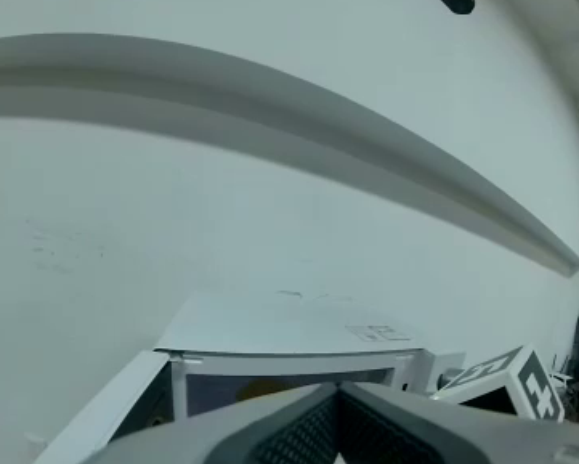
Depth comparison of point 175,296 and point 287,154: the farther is point 287,154.
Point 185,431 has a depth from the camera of 6.2 cm.
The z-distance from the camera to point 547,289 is 112.6 cm.
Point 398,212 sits 76.2 cm from the camera.
